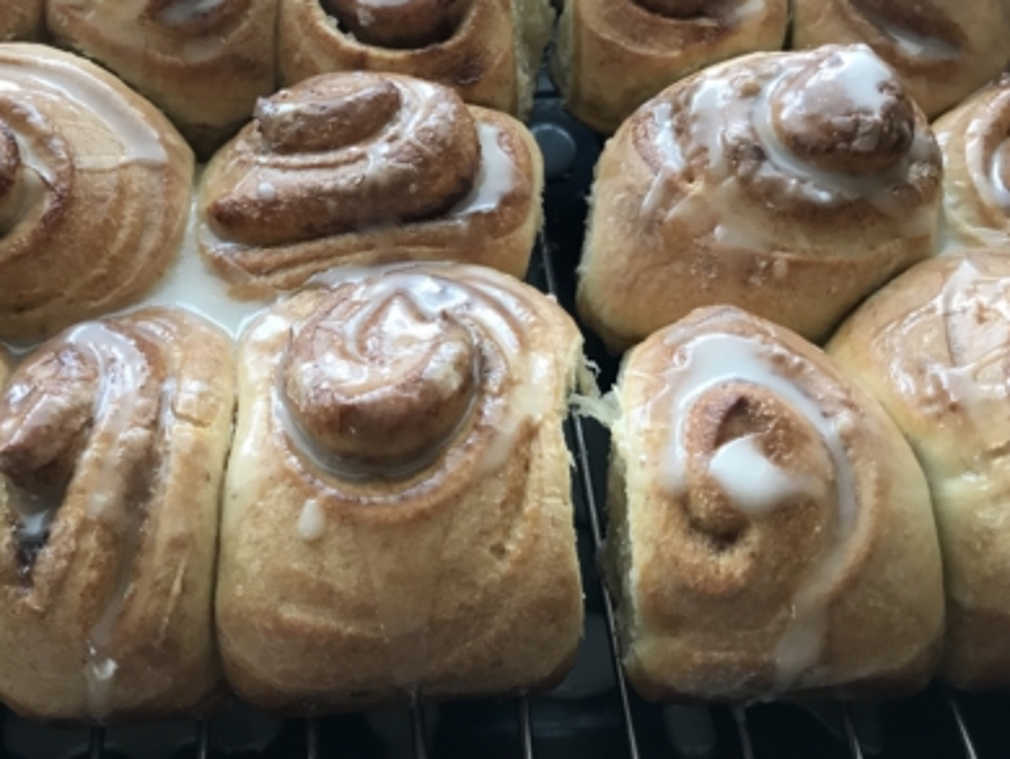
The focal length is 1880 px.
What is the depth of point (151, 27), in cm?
46.5
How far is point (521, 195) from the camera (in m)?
0.441
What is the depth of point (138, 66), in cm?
46.9
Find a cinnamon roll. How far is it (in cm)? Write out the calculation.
Position in the image: (402, 493)
Edge pixels: (361, 705), (444, 270)
Apparent size = sqrt((444 - 361)**2 + (705 - 270)**2) = 443 px
Real size ~ 9.2 cm
Distance from the camera = focal length * real size / apparent size = 1880 * 9.2 / 443 = 39.0 cm
